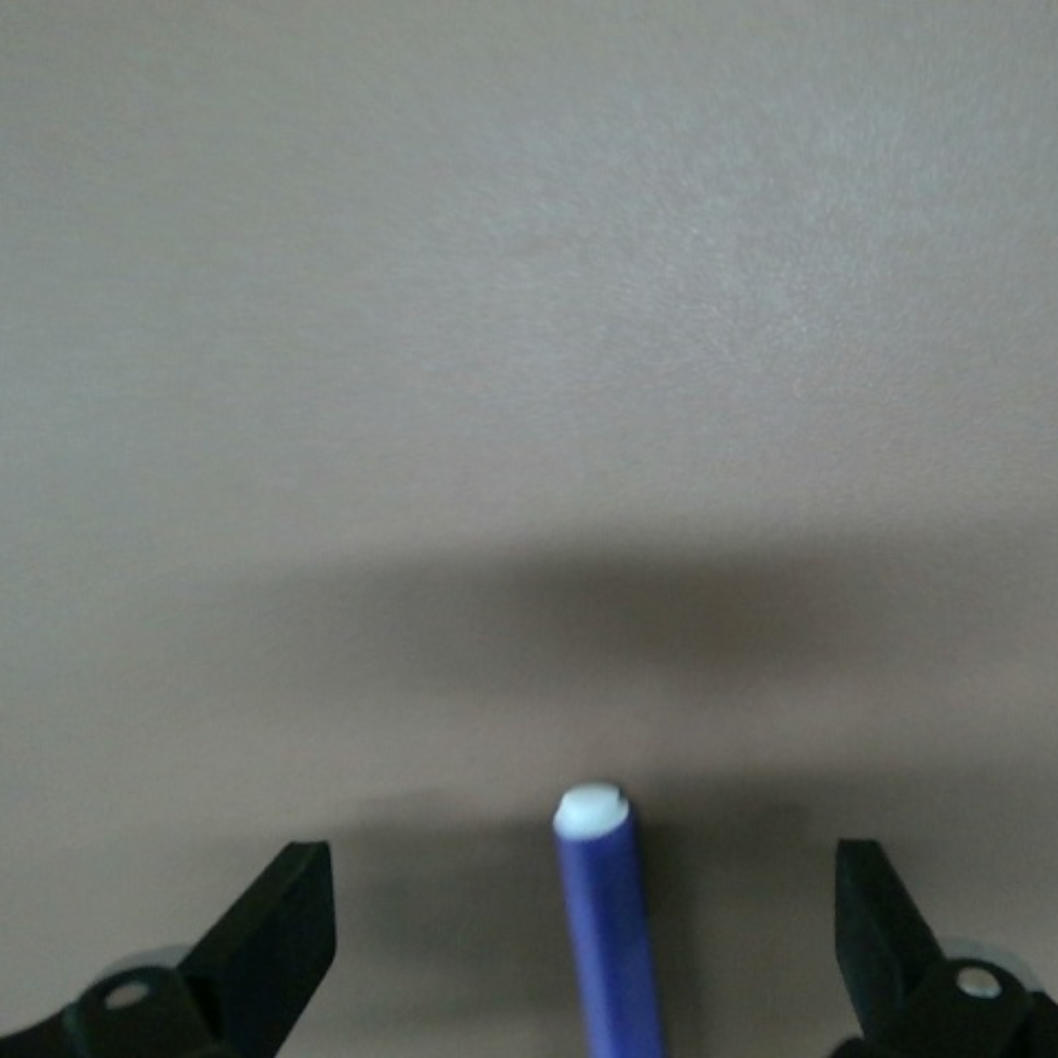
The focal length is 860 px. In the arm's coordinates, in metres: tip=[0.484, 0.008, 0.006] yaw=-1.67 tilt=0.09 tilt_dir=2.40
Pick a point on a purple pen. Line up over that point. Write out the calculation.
Purple pen: pixel (609, 926)
Where the gripper would land: (585, 861)
Error right in the picture ≈ 0.004 m
Error up in the picture ≈ -0.012 m
Picture right, in the arm's axes = (cos(yaw), sin(yaw)) = (cos(-1.67), sin(-1.67)) = (-0.099, -0.995)
Picture up, in the arm's axes = (-sin(yaw), cos(yaw)) = (0.995, -0.099)
Move = error right * picture right + error up * picture up = 0.004 * (-0.099, -0.995) + (-0.012) * (0.995, -0.099) = (-0.012, -0.003) m
Target = tip + move = (0.484, 0.008) + (-0.012, -0.003) = (0.472, 0.005) m
Length of the move = sqrt((-0.012)^2 + (-0.003)^2) = 0.012 m
Lined up before the move (within 0.02 m)? 0.012 < 0.02, so yes
